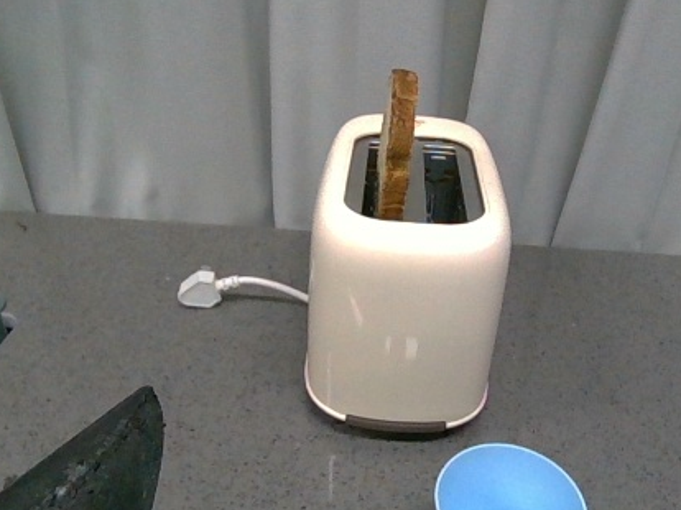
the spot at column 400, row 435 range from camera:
47 centimetres
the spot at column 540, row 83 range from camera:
61 centimetres
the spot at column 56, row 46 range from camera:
66 centimetres
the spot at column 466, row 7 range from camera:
61 centimetres
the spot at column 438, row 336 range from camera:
41 centimetres
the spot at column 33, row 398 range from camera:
49 centimetres
